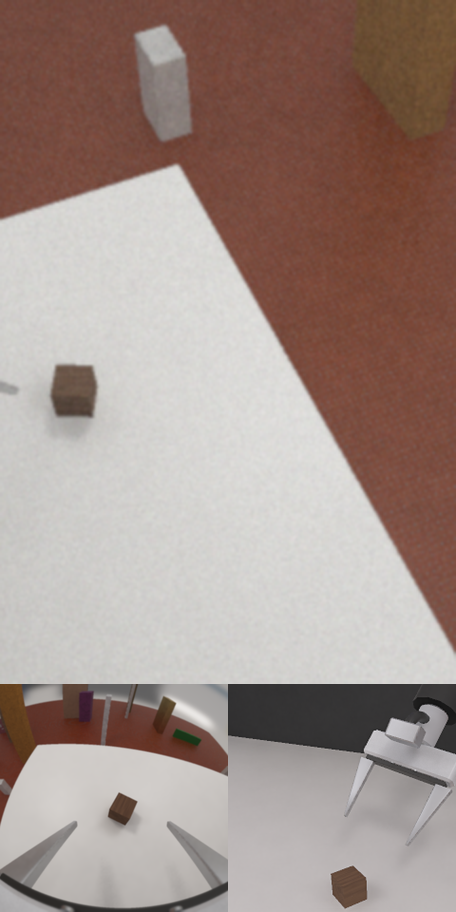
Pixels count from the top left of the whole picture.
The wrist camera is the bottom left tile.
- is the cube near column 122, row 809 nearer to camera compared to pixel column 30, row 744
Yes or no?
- yes
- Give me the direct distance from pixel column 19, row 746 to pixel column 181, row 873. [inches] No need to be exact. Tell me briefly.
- The distance of pixel column 19, row 746 from pixel column 181, row 873 is about 68 in.
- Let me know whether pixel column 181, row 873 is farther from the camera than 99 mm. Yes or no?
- yes
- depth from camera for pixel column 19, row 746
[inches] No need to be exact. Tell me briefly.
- Looking through the camera, pixel column 19, row 746 is about 40 in away.
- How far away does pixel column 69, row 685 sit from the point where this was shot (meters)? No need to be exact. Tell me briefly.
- The estimated depth of pixel column 69, row 685 from the camera is 1.38 m.
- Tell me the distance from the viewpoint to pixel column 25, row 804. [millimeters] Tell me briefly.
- The depth of pixel column 25, row 804 is 190 mm.
